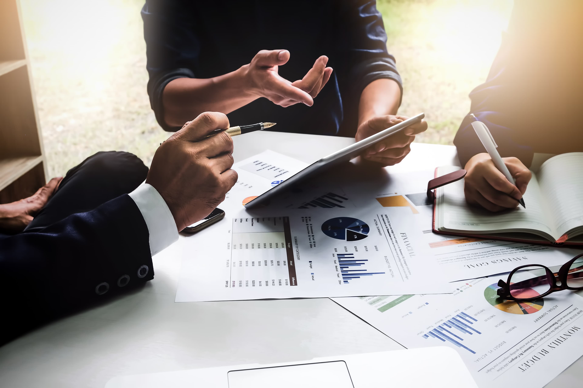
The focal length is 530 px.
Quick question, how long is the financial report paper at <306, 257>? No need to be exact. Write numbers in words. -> Ten inches.
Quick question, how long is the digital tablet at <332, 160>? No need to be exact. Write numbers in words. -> Nine inches.
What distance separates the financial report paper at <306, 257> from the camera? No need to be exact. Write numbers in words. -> Twenty-three inches.
